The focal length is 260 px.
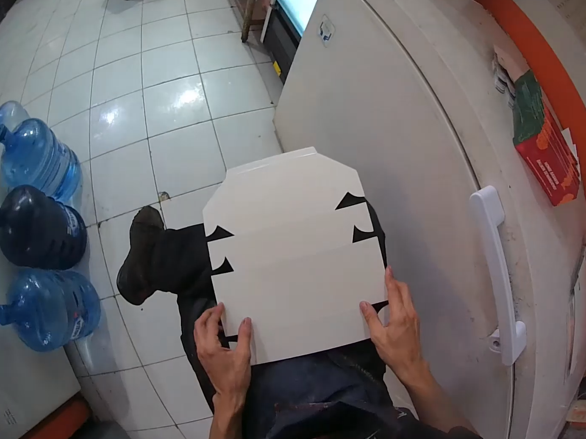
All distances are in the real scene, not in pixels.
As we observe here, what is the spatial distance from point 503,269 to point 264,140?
1011 mm

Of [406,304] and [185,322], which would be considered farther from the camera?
[185,322]

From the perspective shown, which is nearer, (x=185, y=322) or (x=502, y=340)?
(x=502, y=340)

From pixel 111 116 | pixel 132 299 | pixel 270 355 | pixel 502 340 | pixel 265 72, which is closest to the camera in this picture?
pixel 502 340

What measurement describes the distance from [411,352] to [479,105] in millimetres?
378

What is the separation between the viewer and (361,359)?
15.85 inches

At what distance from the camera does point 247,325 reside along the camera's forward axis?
0.39 meters

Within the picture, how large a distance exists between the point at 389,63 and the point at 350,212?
0.29m

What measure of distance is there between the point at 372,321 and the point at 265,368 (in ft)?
0.63

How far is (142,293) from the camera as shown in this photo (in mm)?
442

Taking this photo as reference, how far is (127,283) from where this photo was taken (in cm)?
43.0

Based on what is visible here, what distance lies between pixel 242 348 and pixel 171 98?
110.4 centimetres

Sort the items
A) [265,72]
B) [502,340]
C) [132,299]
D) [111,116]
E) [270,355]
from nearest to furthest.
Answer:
[502,340] < [270,355] < [132,299] < [111,116] < [265,72]

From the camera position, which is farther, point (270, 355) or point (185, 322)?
point (185, 322)

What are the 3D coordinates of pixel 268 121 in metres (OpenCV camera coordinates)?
(-0.111, -0.434, 1.094)

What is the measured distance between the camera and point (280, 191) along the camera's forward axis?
0.44 meters

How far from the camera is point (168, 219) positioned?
3.048 feet

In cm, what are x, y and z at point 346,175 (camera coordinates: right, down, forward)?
(9.0, -7.4, 43.0)

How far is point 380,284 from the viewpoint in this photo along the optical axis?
0.40m

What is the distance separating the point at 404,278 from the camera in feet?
1.75

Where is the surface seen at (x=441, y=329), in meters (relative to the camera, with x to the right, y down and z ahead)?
(0.317, 0.239, 0.456)

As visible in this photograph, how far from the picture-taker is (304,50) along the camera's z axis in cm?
63.3

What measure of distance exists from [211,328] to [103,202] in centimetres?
86.9
